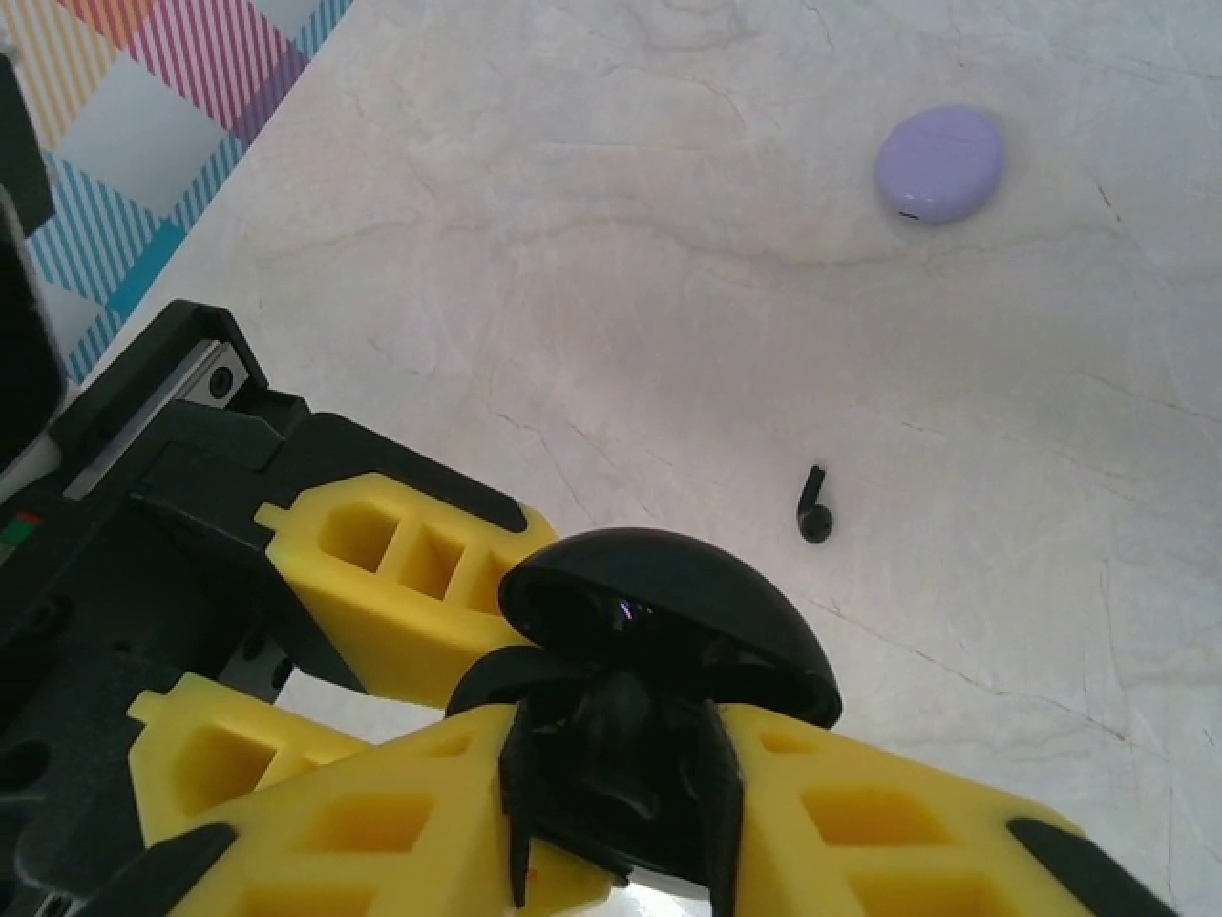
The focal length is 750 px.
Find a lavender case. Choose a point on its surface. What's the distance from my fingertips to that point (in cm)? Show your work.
Where the fingertips would meet: pixel (613, 744), depth ≈ 9.3 cm
Lavender case: pixel (940, 163), depth ≈ 30.5 cm
Ahead = object depth - fingertip depth = 30.5 - 9.3 = 21.2 cm
Right of the fingertips ≈ 13.7 cm
Down from the fingertips ≈ -15.7 cm
Total distance = √(ahead² + right² + down²) = √(21.2² + 13.7² + (-15.7)²) = 29.7 cm
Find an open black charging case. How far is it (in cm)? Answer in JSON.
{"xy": [669, 602], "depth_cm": 9.3}
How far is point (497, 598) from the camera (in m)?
0.10
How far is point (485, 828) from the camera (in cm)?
6.6
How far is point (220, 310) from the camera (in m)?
0.13
